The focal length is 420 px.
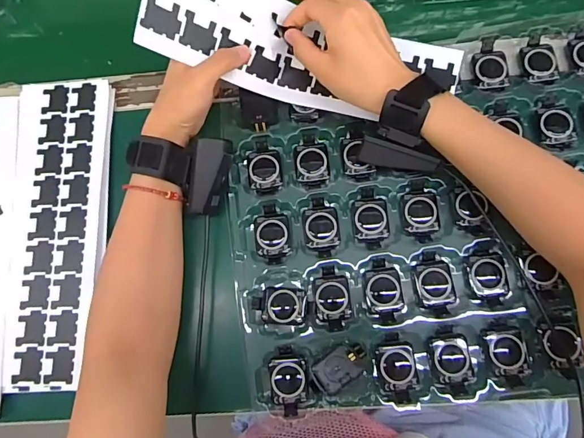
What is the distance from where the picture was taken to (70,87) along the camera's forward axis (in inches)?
17.33

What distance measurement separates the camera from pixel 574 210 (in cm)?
29.5

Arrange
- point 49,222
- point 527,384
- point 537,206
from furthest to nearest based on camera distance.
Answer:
point 49,222, point 527,384, point 537,206

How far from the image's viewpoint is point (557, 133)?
0.384 m

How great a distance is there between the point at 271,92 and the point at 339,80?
0.299ft

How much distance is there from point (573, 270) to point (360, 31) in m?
0.245

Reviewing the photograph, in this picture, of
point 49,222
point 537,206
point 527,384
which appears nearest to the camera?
point 537,206

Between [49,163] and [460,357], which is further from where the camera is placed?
[49,163]

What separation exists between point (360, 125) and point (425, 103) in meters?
0.089

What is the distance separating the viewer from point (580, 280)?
1.034 feet

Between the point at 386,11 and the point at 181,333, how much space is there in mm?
393

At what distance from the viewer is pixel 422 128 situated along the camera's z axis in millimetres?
328

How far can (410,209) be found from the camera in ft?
1.248

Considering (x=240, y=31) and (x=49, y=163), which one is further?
(x=49, y=163)

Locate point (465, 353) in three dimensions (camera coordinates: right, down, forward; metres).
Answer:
(0.148, 0.114, 0.352)

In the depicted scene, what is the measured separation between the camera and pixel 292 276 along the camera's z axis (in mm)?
386

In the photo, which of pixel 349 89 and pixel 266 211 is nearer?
pixel 349 89

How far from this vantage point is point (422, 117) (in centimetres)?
32.1

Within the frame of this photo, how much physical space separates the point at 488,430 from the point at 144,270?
1.493 feet

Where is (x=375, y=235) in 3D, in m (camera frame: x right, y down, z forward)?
(0.077, 0.015, 0.382)

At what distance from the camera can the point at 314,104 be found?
404mm

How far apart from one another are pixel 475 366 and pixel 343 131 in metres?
0.243

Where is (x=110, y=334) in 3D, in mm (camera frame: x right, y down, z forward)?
(-142, 91, 330)
